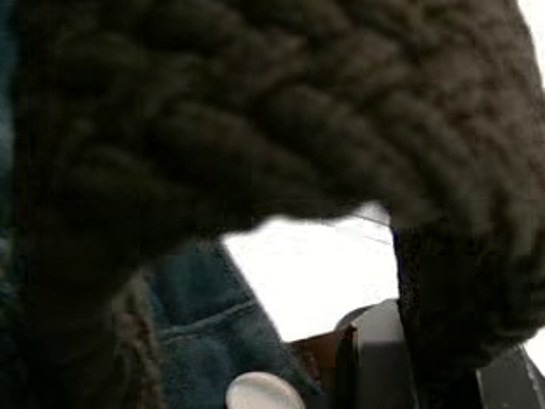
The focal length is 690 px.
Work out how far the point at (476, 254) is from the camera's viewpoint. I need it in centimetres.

6.3 cm or so.

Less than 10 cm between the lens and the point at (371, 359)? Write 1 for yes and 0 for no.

1

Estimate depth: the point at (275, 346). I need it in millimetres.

129 mm, roughly.

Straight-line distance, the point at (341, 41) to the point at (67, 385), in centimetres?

Somewhere around 4.7 cm.

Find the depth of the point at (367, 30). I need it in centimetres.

6.3 cm.

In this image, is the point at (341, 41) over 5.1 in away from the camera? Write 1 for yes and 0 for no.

0

